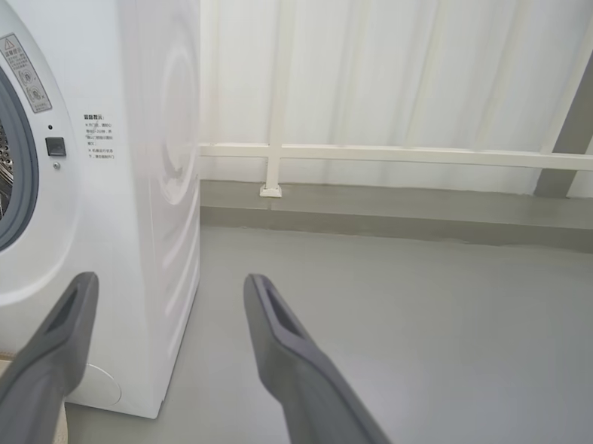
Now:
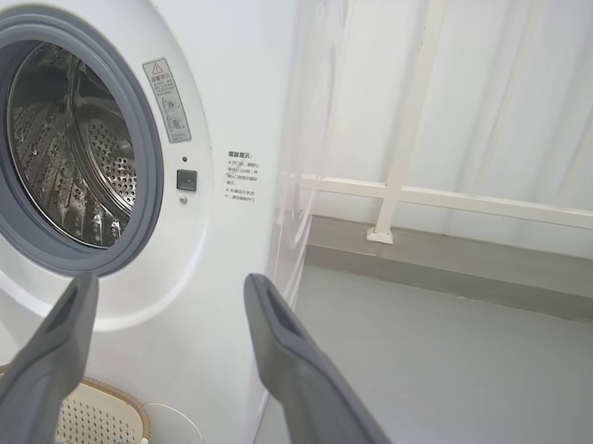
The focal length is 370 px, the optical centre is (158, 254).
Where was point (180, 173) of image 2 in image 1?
[48, 141]
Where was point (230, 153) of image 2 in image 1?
[85, 117]
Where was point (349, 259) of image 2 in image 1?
[248, 215]
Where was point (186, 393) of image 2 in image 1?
[96, 347]
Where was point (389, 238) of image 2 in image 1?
[278, 192]
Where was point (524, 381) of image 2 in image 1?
[390, 294]
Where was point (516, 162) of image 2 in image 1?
[373, 113]
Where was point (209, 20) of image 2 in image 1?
out of view
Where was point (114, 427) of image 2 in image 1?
hidden
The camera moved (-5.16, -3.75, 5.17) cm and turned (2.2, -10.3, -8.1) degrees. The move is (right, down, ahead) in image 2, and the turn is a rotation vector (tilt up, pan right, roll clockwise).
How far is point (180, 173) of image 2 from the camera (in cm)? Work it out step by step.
Same point in image 1: (48, 141)
Lens distortion: small
With the camera's turn undone = (48, 141) rotated by (-2.2, 10.3, 8.1) degrees = (133, 151)
Disparity in x = 133 - 180 = -47 px
Pixels from centre = 133 - 158 = -25 px
Depth = (focal length * move right - pixels from centre * move ahead) / disparity = (370 * (-5.16) - (-25) * 5.17) / (-47) = (-1909.2 - (-129.25)) / (-47) = -1779.95 / (-47) = 37.9 cm
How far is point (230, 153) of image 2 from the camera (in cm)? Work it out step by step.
Same point in image 1: (85, 117)
Lens distortion: small
With the camera's turn undone = (85, 117) rotated by (-2.2, 10.3, 8.1) degrees = (171, 131)
Disparity in x = 171 - 230 = -59 px
Pixels from centre = 171 - 158 = 13 px
Depth = (focal length * move right - pixels from centre * move ahead) / disparity = (370 * (-5.16) - 13 * 5.17) / (-59) = (-1909.2 - 67.21) / (-59) = -1976.41 / (-59) = 33.5 cm
